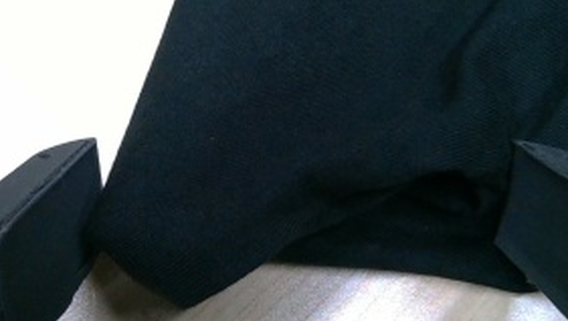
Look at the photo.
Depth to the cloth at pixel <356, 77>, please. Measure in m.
0.105
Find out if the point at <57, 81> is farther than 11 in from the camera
No.
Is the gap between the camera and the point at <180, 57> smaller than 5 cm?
No.
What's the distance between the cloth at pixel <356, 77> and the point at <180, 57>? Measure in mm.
42
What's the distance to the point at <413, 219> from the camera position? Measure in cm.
10.5
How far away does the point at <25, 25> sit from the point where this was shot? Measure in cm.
13.0
